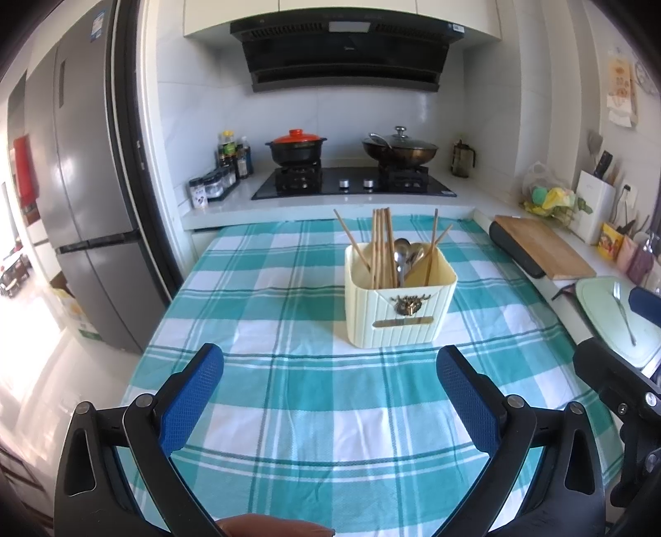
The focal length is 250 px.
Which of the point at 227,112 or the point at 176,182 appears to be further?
the point at 227,112

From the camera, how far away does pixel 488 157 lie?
907mm

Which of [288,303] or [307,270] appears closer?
[288,303]

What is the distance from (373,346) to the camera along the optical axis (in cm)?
40.0

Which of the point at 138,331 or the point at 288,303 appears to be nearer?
the point at 288,303

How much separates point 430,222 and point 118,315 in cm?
152.5

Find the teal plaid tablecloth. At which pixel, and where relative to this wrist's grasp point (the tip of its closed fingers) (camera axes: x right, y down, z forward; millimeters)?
[298, 396], offset (-44, 143, 206)

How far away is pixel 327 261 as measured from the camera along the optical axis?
2.021 ft

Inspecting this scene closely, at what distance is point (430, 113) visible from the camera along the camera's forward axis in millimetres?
1061

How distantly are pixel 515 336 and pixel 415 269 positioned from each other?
248mm

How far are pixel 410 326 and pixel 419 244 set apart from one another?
14.8 centimetres

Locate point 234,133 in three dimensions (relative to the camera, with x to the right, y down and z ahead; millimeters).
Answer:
(-485, -726, 1115)

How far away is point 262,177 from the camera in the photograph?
112.3cm

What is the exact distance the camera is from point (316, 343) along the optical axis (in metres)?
0.418

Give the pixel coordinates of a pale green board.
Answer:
[607,326]

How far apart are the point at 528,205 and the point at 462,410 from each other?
3.400 ft

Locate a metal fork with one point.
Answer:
[623, 312]

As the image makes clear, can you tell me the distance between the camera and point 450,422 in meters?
0.282

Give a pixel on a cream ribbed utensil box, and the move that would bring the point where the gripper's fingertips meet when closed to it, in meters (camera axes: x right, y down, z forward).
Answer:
(399, 307), offset (0.099, 0.013, 0.216)

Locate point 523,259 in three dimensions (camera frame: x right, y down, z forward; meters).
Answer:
(0.501, -0.037, 0.518)

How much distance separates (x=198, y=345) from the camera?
1.346 ft
